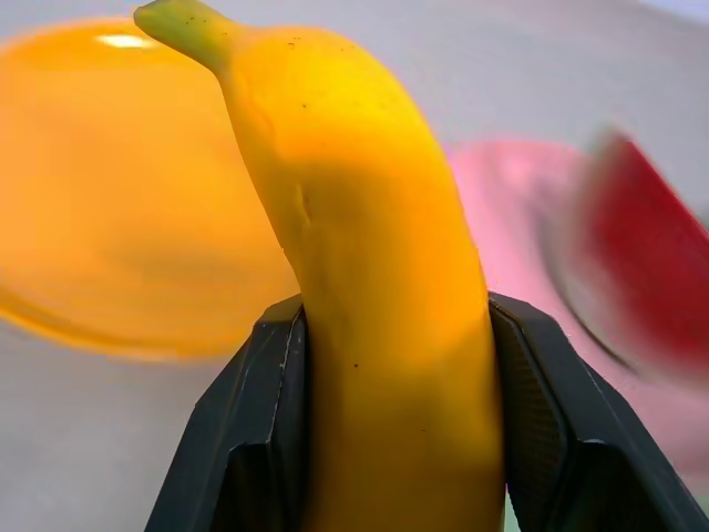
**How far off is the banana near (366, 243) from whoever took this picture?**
7.5 centimetres.

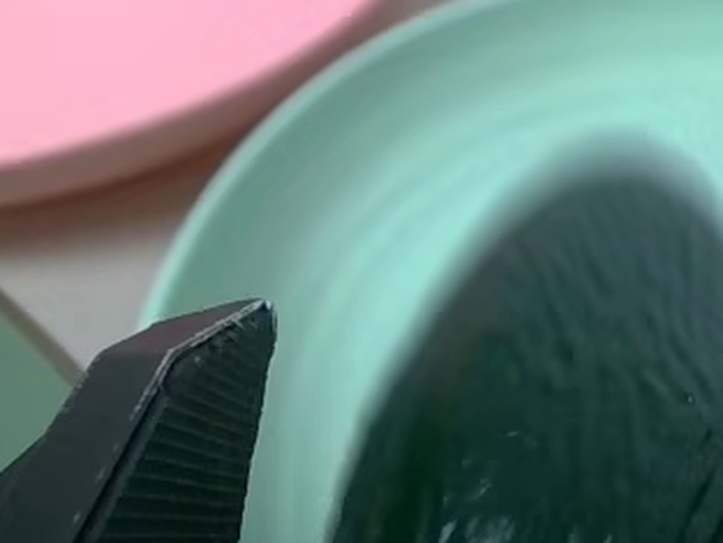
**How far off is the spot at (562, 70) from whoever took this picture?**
18.6 centimetres.

